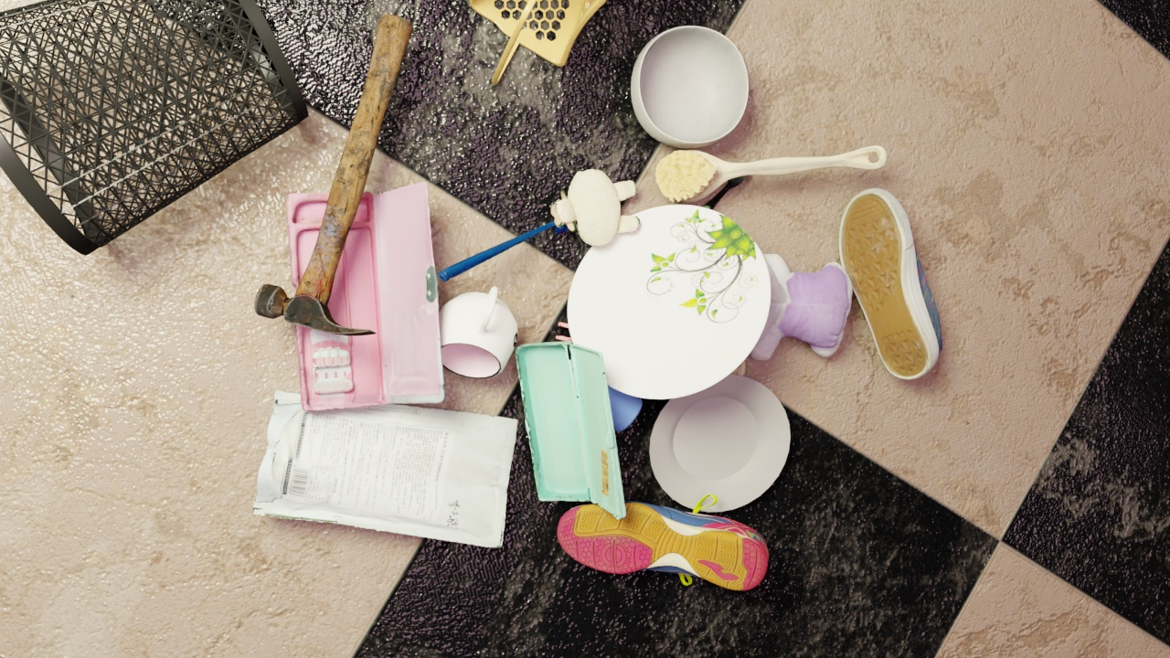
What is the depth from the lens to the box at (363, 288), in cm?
89.2
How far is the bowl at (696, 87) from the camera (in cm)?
95.6
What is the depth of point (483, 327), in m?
0.862
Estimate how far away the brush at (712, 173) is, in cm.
96.1
